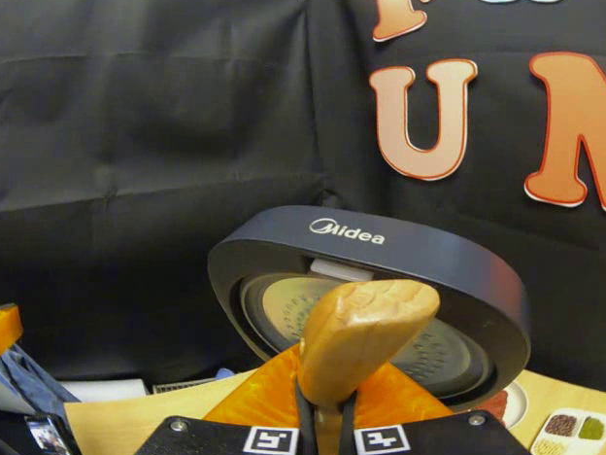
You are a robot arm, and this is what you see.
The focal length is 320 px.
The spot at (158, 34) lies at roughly 0.619m from the camera.
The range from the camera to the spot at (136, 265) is 0.743m.
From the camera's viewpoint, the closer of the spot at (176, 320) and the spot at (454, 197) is the spot at (454, 197).
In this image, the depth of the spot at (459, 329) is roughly 0.111m.
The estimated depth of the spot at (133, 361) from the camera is 0.734m.
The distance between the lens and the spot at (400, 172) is 0.698m.
